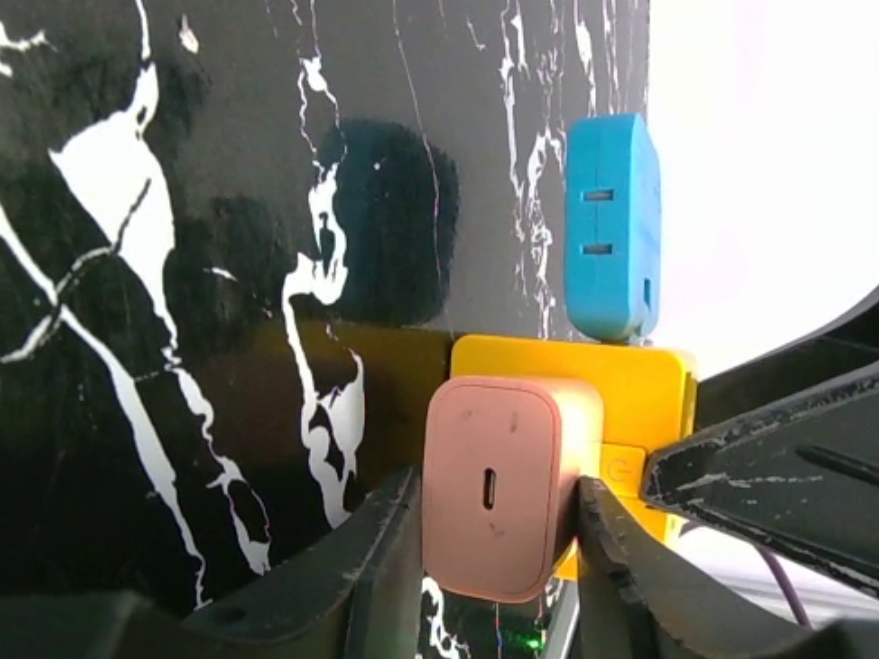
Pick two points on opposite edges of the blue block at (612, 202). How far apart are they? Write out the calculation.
Actual size ~ 5.3 cm
Edge pixels: (612, 116), (612, 342)
Size in pixels = 342 - 116 = 226 px
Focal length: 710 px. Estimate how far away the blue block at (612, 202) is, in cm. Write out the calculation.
Depth = focal length * actual size / size in pixels = 710 * 5.3 / 226 = 16.7 cm
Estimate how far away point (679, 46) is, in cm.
47.2
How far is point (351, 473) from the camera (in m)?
0.14
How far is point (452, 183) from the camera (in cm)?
17.1
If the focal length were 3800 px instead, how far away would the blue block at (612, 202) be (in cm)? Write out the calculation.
Depth = focal length * actual size / size in pixels = 3800 * 5.3 / 226 = 89.1 cm
